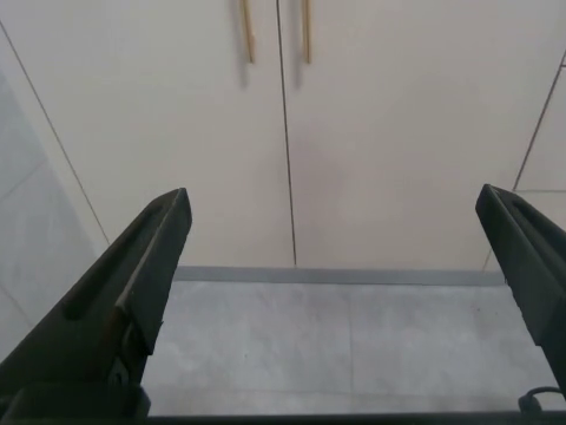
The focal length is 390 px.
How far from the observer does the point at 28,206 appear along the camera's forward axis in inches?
26.57

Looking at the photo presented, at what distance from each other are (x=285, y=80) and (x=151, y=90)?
22.2cm

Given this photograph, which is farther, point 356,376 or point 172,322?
point 172,322

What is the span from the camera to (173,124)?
0.681 meters

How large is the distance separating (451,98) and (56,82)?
2.105ft

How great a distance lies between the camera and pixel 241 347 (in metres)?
0.828

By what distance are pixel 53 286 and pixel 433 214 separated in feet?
2.440

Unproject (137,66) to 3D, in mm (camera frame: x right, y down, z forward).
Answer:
(-228, -229, 621)

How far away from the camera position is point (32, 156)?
69.0 centimetres

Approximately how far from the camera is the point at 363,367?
2.526 feet

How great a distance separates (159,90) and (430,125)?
1.468 ft

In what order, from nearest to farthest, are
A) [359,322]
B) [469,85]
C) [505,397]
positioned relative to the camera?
[469,85] < [505,397] < [359,322]

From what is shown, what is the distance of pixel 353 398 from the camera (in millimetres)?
725

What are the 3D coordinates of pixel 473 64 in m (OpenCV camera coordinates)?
(0.282, -0.219, 0.552)

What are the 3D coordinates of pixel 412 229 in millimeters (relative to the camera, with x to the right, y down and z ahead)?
(265, 35, 774)

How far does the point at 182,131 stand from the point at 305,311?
475mm

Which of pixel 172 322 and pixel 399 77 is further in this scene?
pixel 172 322

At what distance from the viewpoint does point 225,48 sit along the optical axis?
0.584 metres

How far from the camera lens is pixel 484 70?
555mm

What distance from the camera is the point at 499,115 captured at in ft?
1.954

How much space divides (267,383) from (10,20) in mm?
747

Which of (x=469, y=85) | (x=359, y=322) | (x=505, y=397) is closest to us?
(x=469, y=85)
